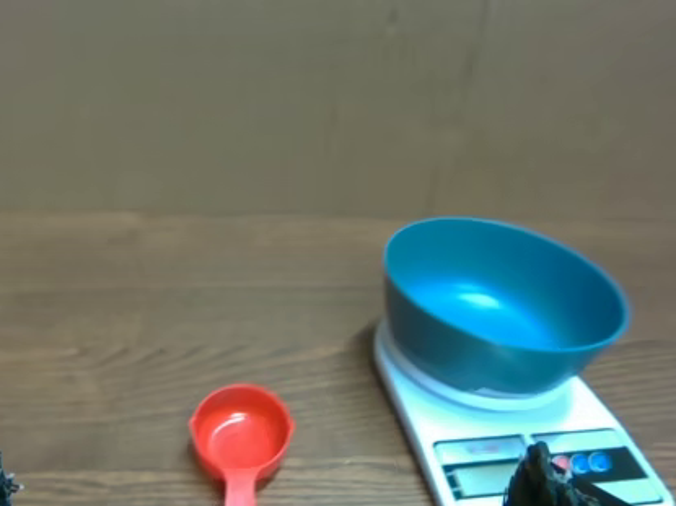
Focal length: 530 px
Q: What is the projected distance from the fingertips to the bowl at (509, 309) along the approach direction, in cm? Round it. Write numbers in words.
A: thirty-two centimetres
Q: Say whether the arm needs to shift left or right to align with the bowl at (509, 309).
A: right
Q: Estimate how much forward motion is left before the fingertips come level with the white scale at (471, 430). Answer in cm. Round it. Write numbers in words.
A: twenty-one centimetres
